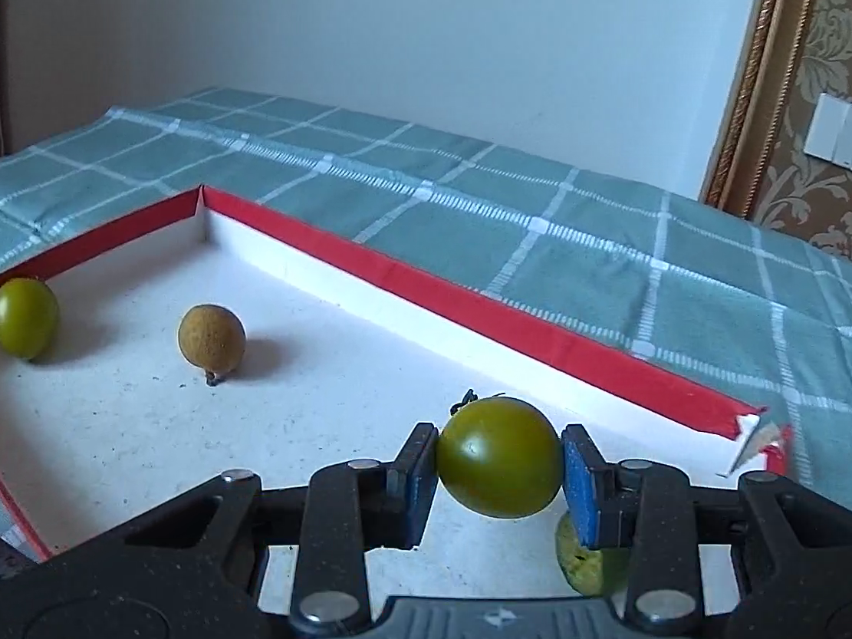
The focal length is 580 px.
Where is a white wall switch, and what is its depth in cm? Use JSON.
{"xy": [847, 136], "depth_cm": 67.6}
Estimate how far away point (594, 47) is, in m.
0.718
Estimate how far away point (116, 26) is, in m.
0.702
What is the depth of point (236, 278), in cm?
28.0
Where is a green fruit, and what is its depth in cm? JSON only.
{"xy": [498, 448], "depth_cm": 12.9}
